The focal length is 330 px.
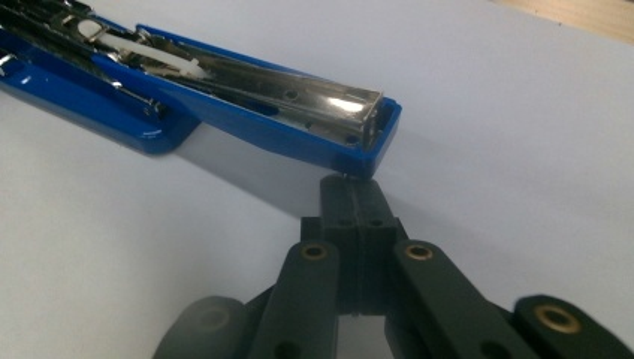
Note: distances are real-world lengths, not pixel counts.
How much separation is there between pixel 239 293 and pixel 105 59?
0.327 feet

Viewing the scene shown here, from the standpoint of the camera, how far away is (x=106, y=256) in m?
0.113

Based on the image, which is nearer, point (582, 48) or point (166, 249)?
point (166, 249)

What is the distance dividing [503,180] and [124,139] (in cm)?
15.7

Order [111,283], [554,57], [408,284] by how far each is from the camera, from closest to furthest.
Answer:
1. [408,284]
2. [111,283]
3. [554,57]

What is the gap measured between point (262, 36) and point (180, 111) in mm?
72

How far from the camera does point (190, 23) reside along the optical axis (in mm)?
185

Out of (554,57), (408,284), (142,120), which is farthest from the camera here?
(554,57)

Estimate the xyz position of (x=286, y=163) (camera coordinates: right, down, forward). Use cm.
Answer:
(-1.3, -0.6, 13.5)

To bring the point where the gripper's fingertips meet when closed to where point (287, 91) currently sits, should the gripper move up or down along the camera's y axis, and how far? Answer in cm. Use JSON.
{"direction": "up", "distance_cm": 3.3}

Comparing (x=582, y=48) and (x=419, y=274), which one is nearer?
(x=419, y=274)

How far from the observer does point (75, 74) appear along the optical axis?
13.7 cm

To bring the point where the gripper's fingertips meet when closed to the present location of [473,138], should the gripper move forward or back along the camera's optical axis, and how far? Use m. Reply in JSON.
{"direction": "forward", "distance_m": 0.032}

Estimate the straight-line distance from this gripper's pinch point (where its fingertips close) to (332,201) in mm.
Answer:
25

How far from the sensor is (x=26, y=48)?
0.142m

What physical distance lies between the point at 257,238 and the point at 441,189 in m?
0.075

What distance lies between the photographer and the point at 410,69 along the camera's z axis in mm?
168

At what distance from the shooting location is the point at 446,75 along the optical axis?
0.166m

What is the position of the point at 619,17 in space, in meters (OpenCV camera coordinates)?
(0.221, -0.118, 0.236)

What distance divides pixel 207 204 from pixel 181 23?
121 mm

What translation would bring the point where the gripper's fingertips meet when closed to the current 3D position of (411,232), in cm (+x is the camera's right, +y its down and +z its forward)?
(2.6, 1.3, 0.8)

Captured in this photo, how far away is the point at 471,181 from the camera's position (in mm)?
133

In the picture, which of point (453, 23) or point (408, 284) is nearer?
point (408, 284)

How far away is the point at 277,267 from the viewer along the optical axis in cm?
11.3

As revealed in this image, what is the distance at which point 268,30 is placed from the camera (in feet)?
0.598

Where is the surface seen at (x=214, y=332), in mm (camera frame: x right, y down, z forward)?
(-16, 24, 50)

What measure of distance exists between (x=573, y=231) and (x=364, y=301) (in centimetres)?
9.7
